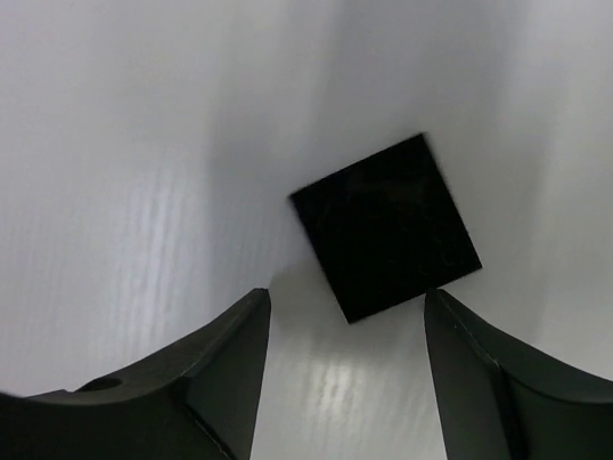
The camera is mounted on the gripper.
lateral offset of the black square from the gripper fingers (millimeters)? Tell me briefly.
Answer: About 14 millimeters right, I think.
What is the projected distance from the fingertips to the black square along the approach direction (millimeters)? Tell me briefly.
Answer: Something like 13 millimeters.
